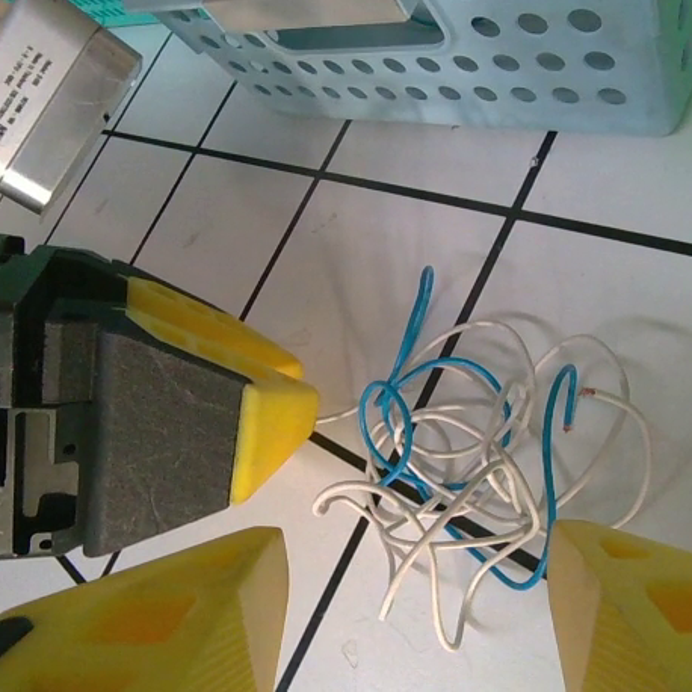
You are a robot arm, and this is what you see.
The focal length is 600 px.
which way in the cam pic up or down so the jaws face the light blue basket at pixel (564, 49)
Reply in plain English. Shift up, then it points at the light blue basket at pixel (564, 49).
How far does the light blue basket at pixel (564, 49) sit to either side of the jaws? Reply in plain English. Around 4.2 cm right.
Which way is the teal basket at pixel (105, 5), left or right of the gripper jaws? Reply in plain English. Left for the teal basket at pixel (105, 5).
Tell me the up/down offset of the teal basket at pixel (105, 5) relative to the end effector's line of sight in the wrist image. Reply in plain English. Offset is 9.4 cm up.
